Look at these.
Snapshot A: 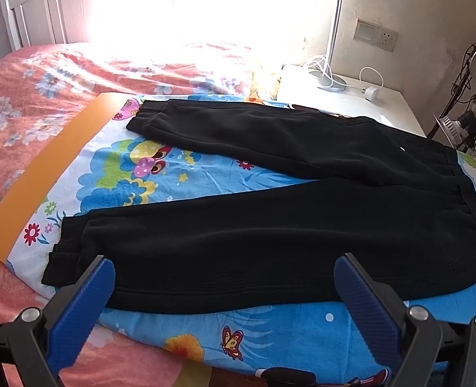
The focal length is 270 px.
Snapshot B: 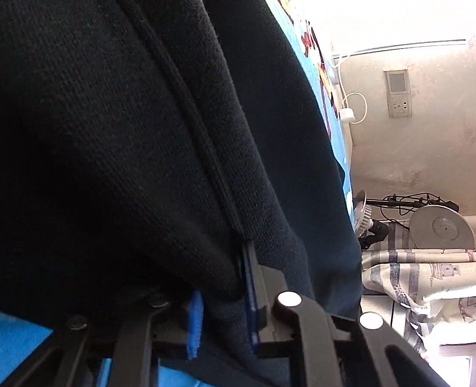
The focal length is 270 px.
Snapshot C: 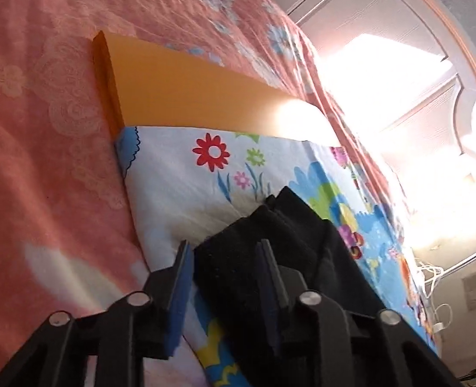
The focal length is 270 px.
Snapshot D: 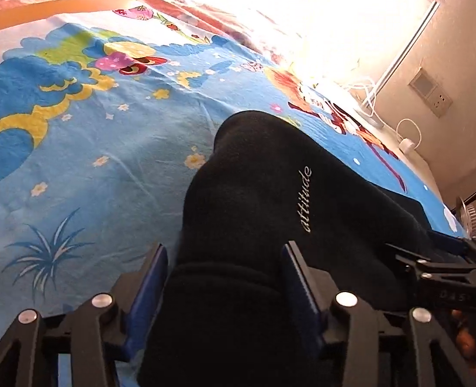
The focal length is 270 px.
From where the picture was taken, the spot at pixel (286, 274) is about 4 in away.
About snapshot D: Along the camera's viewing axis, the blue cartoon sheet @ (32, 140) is 6 in out.
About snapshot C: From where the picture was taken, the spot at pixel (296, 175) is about 14 in away.
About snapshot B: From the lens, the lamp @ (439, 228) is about 30 in away.
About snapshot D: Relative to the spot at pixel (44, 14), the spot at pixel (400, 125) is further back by 21 in.
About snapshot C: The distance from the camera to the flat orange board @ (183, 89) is 10 in.
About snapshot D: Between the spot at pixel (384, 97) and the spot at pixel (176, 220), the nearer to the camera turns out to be the spot at pixel (176, 220).
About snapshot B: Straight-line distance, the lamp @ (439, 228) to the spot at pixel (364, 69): 25 in.
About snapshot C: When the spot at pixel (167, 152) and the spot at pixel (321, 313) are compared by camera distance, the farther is the spot at pixel (167, 152).
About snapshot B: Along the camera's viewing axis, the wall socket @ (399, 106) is 30 in out.
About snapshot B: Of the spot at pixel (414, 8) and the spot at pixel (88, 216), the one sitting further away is the spot at pixel (414, 8).
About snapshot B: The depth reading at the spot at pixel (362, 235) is 33 in.
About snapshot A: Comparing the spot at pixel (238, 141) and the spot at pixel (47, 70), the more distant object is the spot at pixel (47, 70).
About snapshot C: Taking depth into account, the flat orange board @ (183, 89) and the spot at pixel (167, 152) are 4 in apart.
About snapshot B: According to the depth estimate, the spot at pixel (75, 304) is 3 in from the camera.
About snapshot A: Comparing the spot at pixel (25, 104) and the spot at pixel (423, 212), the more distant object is the spot at pixel (25, 104).
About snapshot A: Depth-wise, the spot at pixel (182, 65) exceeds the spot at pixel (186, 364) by 18 in.
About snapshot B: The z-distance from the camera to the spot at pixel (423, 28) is 22 in.
